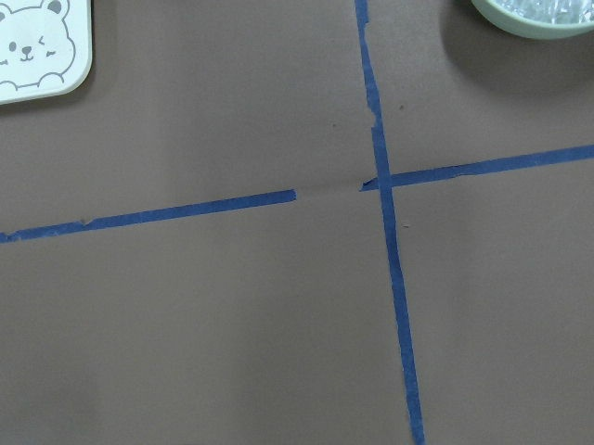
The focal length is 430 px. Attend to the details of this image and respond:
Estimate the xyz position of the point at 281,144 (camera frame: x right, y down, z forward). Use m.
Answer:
(-0.014, -0.064, 0.358)

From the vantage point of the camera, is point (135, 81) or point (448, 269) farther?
point (135, 81)

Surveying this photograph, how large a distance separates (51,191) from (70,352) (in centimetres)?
14.6

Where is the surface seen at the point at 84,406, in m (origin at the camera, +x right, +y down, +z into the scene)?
(-0.186, 0.162, 0.374)

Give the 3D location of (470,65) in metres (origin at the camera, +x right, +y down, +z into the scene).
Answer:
(0.135, -0.122, 0.336)

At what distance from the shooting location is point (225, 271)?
360mm

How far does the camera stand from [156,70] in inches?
15.04

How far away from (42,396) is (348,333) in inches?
11.01

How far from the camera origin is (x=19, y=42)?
15.97 inches

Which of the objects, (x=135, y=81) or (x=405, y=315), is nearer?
(x=405, y=315)

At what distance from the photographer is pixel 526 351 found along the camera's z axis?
316mm

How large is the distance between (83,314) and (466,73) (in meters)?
0.380

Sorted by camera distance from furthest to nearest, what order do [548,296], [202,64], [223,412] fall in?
[202,64] → [223,412] → [548,296]

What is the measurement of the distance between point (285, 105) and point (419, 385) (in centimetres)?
24.7

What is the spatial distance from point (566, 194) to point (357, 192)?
15.4cm

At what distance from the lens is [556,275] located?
0.316 m

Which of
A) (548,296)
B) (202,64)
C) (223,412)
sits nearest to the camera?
(548,296)

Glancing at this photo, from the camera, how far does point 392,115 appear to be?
344 millimetres

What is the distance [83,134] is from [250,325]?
23.0 cm

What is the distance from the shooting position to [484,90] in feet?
1.092

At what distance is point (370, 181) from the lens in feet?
1.126

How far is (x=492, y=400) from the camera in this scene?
1.043ft

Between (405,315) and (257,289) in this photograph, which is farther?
(257,289)
